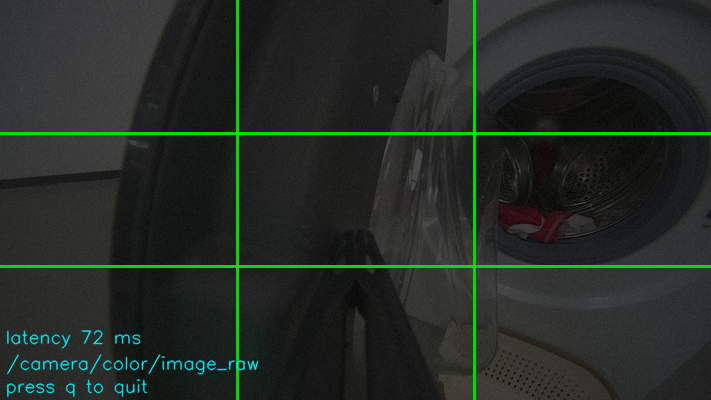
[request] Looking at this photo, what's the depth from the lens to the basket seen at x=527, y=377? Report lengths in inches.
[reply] 20.7 in
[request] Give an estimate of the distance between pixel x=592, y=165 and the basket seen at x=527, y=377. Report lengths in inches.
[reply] 19.8 in
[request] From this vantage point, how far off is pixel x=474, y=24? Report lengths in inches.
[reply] 14.3 in
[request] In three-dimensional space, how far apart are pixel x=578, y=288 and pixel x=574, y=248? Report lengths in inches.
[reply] 2.7 in
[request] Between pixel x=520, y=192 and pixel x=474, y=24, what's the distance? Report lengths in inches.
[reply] 22.0 in
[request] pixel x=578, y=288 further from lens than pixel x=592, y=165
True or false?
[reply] false
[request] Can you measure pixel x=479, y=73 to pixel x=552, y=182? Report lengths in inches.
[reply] 19.1 in
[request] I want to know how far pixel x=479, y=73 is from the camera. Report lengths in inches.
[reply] 15.7 in
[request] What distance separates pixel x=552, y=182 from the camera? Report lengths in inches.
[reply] 27.9 in
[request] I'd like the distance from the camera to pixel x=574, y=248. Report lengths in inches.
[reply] 17.7 in
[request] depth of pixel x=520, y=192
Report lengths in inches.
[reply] 30.2 in
